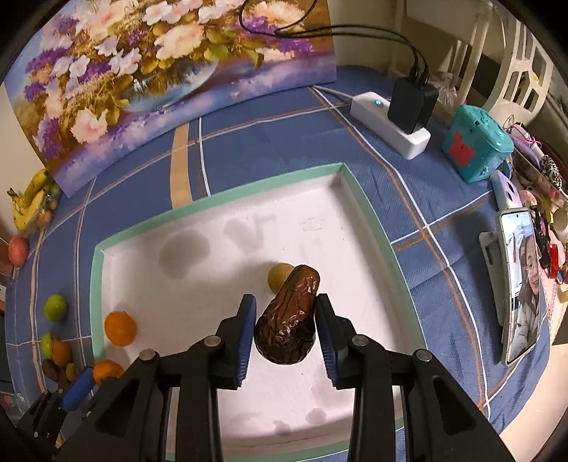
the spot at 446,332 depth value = 14.4 cm
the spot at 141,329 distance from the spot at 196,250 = 10.1 cm
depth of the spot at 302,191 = 20.9 cm
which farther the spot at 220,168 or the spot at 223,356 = the spot at 220,168
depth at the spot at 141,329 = 17.2 cm
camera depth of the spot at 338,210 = 20.1 cm
